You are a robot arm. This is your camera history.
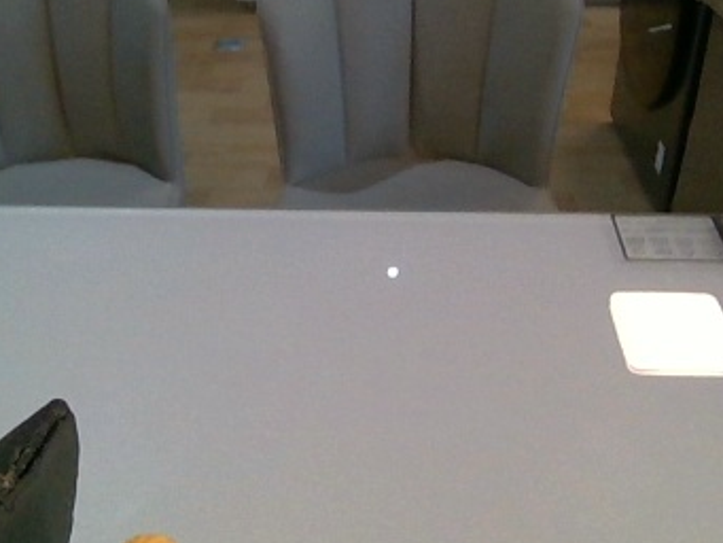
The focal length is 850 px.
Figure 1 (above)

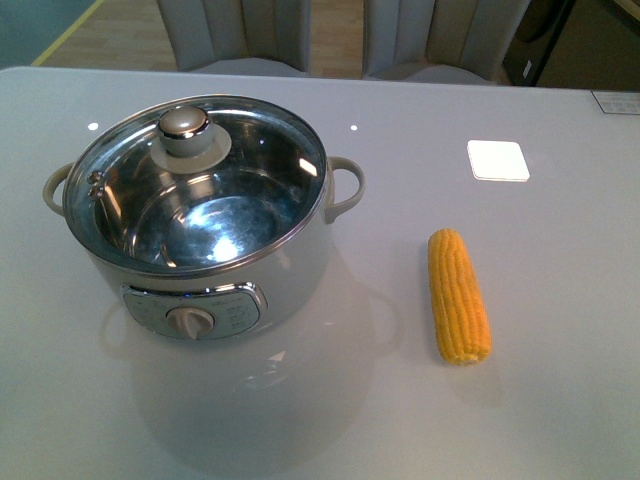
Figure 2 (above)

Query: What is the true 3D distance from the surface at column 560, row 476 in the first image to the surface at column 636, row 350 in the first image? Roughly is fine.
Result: Measured in 3D, the distance from the surface at column 560, row 476 in the first image to the surface at column 636, row 350 in the first image is 147 millimeters.
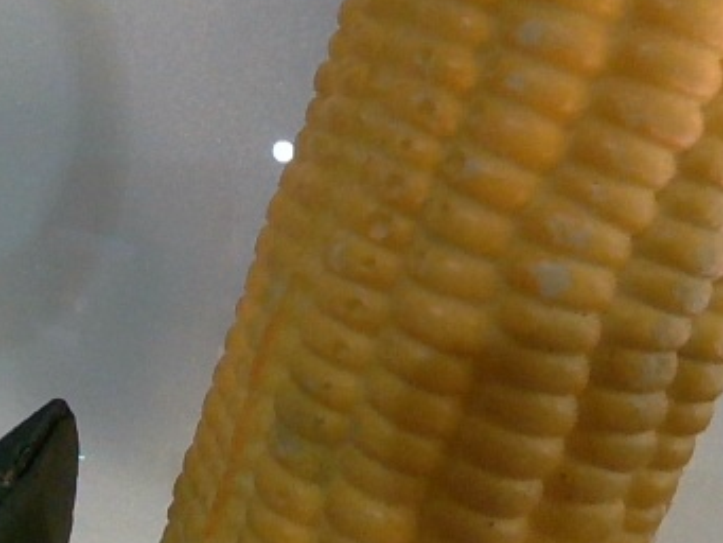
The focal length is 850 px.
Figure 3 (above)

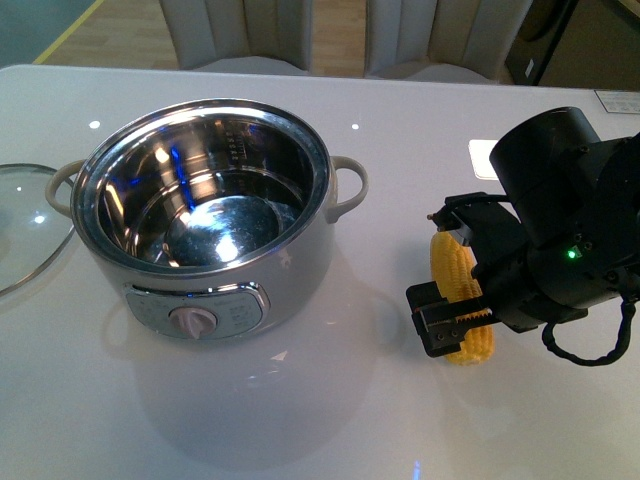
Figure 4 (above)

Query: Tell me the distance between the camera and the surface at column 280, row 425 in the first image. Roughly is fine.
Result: The camera sees the surface at column 280, row 425 in the first image at a depth of 579 millimeters.
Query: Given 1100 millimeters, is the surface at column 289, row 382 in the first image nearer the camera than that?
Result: yes
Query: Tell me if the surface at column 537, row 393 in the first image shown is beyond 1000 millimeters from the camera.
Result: no
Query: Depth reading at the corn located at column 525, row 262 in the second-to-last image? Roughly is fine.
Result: From the lens, the corn located at column 525, row 262 in the second-to-last image is about 66 millimeters away.
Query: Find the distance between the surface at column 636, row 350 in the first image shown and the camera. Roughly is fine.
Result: Seen from the camera, the surface at column 636, row 350 in the first image shown lies at a depth of 641 millimeters.
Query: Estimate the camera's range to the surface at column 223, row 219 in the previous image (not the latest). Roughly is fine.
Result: The surface at column 223, row 219 in the previous image (not the latest) is at a depth of 124 millimeters.
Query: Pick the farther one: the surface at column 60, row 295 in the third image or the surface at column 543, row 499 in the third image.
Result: Between the surface at column 60, row 295 in the third image and the surface at column 543, row 499 in the third image, the object deeper in the scene is the surface at column 60, row 295 in the third image.
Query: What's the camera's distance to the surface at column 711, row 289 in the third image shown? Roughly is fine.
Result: Judging by eye, the surface at column 711, row 289 in the third image shown is 69 millimeters from the camera.
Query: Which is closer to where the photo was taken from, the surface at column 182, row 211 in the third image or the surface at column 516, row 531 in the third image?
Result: Comparing the surface at column 182, row 211 in the third image and the surface at column 516, row 531 in the third image, the smaller distance from the camera belongs to the surface at column 516, row 531 in the third image.
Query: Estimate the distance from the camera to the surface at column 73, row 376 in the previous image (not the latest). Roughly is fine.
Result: Measured from the camera, the surface at column 73, row 376 in the previous image (not the latest) is 131 millimeters away.
